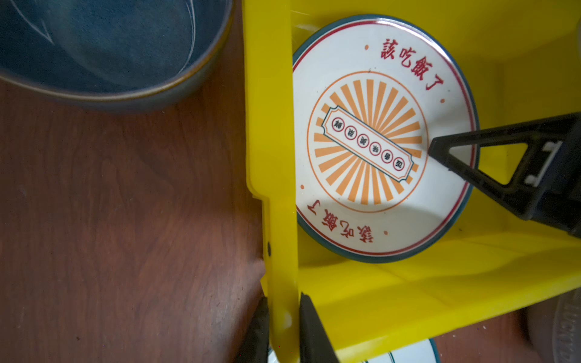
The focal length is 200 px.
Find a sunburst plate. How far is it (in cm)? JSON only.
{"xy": [377, 138], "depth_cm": 20.4}
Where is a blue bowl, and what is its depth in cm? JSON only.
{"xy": [109, 47], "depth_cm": 14.5}
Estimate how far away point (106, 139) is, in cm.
14.9
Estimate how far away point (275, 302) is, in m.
0.087
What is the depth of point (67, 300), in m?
0.142
